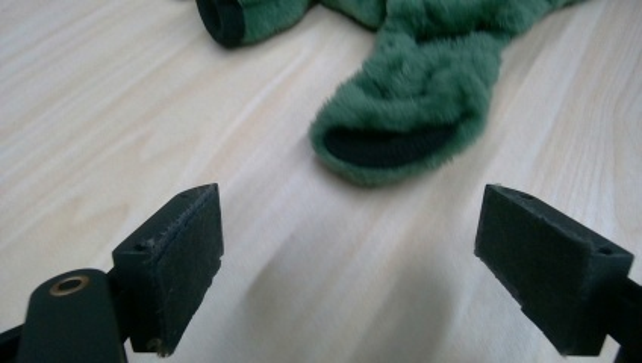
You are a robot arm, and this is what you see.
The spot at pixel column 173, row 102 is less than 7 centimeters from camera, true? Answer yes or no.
no
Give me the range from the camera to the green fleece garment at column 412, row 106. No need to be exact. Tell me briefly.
Approximately 12 centimeters.
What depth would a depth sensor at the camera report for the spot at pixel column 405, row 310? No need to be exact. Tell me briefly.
It's roughly 11 centimeters from the lens.
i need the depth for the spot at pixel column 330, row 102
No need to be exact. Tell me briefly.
It's about 13 centimeters away.
